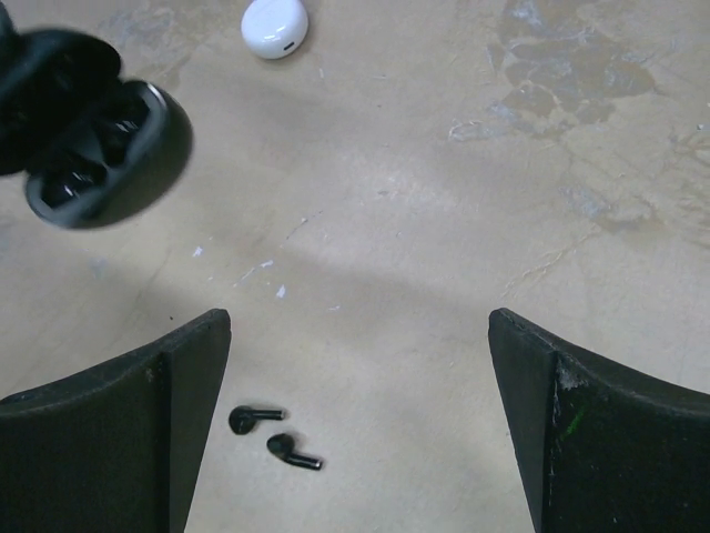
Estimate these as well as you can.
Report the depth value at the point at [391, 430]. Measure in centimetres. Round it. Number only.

24

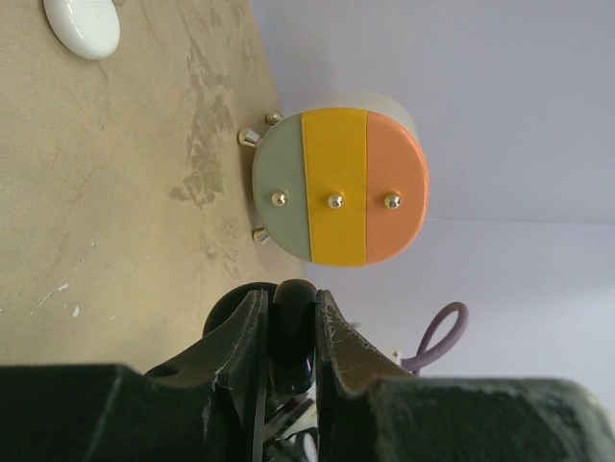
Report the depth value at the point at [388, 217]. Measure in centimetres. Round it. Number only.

50

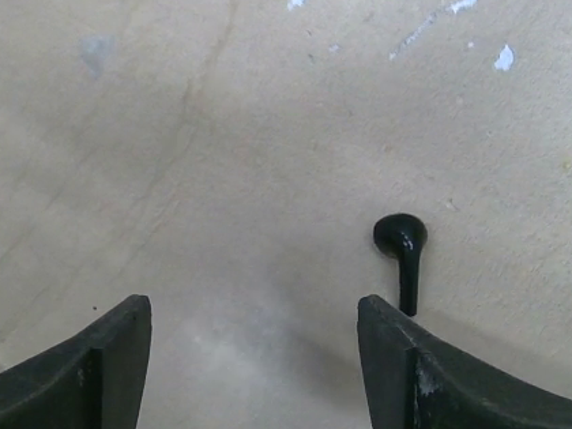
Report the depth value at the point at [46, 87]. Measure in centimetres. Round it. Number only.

22

